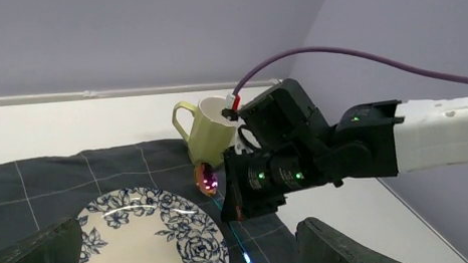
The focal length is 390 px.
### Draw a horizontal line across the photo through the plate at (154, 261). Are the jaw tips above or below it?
Above.

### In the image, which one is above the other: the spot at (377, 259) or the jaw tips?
The jaw tips.

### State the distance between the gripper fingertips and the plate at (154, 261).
389 mm.

